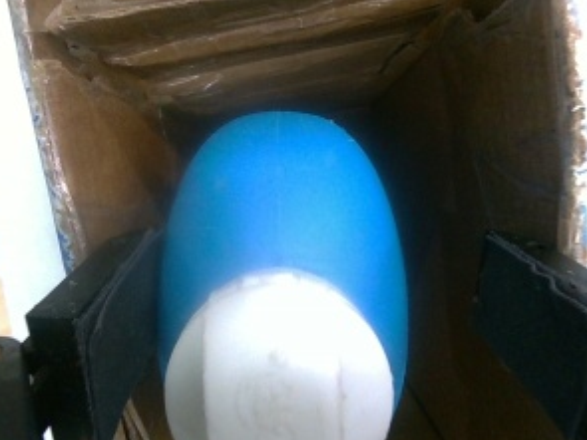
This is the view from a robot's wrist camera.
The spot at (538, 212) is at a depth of 8.5 cm.
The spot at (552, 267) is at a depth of 7.2 cm.
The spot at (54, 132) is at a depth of 8.4 cm.
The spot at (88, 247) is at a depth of 8.0 cm.
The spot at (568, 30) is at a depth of 8.2 cm.
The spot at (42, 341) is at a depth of 6.1 cm.
